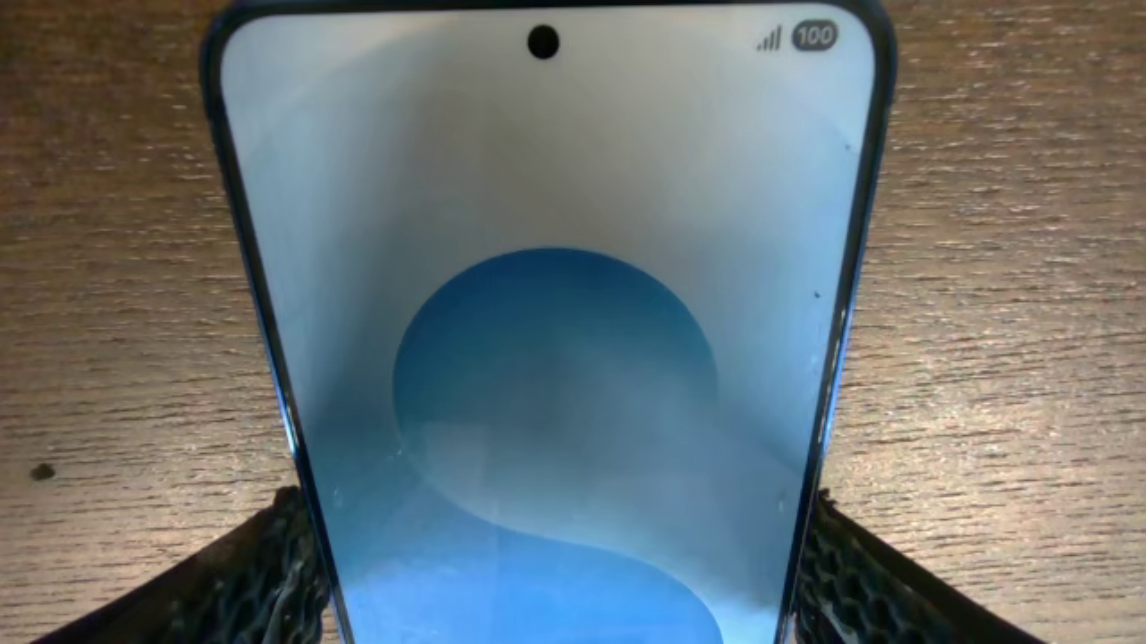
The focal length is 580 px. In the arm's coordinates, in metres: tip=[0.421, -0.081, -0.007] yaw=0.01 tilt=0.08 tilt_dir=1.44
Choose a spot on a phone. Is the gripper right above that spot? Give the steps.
Phone: at (550, 181)
Going straight down, the gripper lands at: (569, 529)
Error right in the picture ≈ -0.002 m
Error up in the picture ≈ 0.057 m
Picture right, in the arm's axes = (cos(yaw), sin(yaw)) = (cos(0.01), sin(0.01)) = (1.000, 0.010)
Picture up, in the arm's axes = (-sin(yaw), cos(yaw)) = (-0.010, 1.000)
Move = error right * picture right + error up * picture up = -0.002 * (1.000, 0.010) + 0.057 * (-0.010, 1.000) = (-0.003, 0.057) m
New position = tip + move = (0.421, -0.081) + (-0.003, 0.057) = (0.418, -0.024) m
Distance to move = sqrt((-0.003)^2 + 0.057^2) = 0.057 m
Lined up (within 0.02 m)? 0.057 >= 0.02, so no
